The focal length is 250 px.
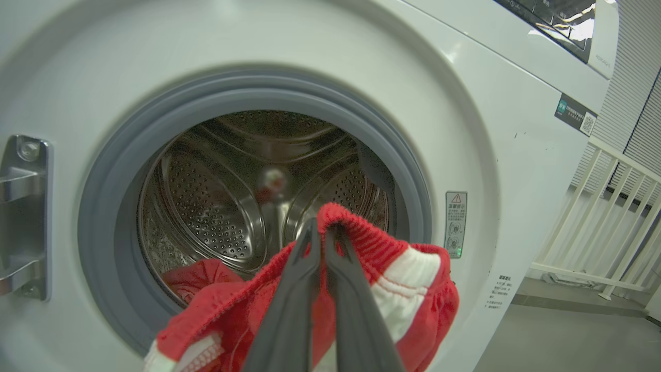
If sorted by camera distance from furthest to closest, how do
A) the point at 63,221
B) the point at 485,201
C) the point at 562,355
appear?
the point at 562,355 > the point at 485,201 > the point at 63,221

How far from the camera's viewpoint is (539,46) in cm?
22.4

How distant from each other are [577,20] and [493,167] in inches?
6.49

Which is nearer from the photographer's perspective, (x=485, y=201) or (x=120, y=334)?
(x=120, y=334)

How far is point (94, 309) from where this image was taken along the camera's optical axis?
0.639 feet

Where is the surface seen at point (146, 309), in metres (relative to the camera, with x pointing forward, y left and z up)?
(0.250, 0.187, -0.131)

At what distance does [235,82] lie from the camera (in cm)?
17.4

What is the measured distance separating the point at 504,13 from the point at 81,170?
352 mm

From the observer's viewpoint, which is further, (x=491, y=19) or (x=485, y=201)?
(x=485, y=201)

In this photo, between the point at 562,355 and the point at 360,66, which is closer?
the point at 360,66

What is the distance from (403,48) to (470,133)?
0.102 meters

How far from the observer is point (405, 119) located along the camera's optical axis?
0.718ft

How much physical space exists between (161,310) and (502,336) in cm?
127.4

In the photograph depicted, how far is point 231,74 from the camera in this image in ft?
0.568

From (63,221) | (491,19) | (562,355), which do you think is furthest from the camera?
(562,355)

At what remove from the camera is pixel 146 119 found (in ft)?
0.553

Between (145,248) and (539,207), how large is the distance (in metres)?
0.429

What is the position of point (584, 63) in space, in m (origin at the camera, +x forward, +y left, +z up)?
(0.238, -0.256, 0.118)

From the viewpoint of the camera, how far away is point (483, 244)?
0.278 m

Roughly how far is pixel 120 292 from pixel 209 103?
18.7 centimetres

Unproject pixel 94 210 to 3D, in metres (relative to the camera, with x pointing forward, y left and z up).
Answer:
(0.176, 0.170, -0.021)

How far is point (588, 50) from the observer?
23.6 cm

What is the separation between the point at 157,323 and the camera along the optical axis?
0.256m
